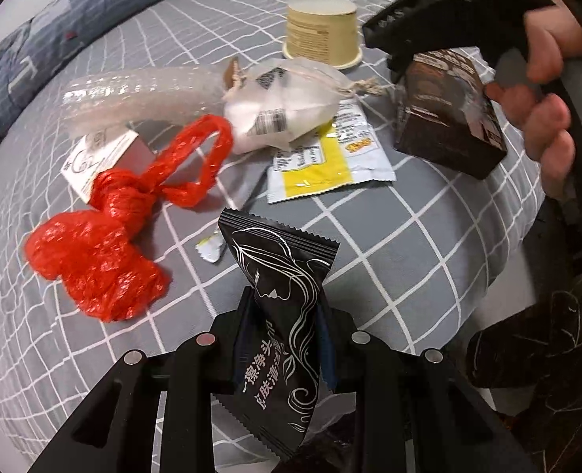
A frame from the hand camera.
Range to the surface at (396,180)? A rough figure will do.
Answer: About 6 inches.
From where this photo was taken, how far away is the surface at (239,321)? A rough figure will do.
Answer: About 3 inches.
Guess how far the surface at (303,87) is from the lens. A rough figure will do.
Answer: Roughly 6 inches from the viewpoint.
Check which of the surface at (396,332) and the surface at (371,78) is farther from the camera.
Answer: It would be the surface at (371,78).
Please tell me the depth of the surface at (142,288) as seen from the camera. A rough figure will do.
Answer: It's roughly 5 inches from the lens.
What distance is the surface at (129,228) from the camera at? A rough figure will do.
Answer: It's 5 inches away.
